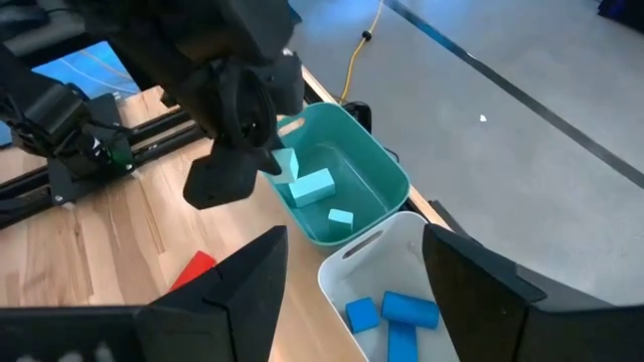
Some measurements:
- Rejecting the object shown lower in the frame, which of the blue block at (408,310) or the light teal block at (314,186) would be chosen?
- The light teal block.
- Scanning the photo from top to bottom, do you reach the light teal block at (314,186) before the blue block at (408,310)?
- Yes.
